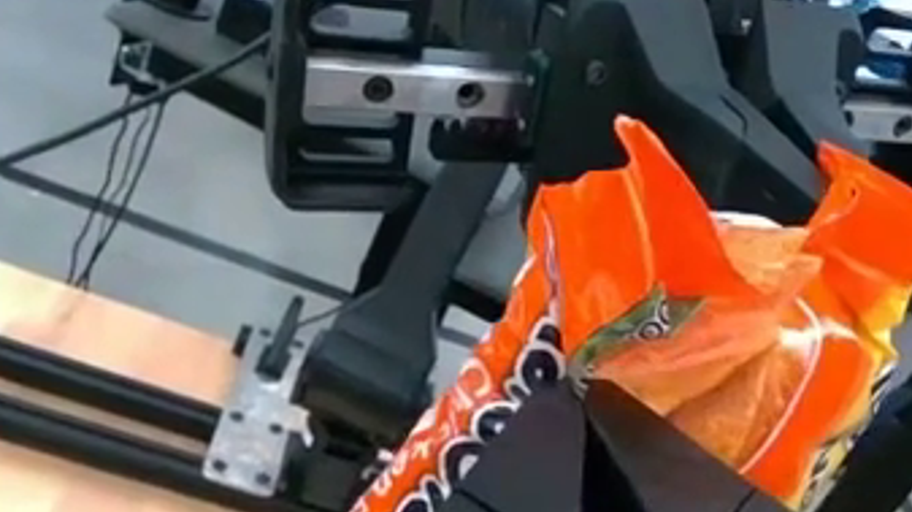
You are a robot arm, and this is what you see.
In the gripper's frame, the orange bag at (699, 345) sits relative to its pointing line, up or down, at 1.0 cm up.
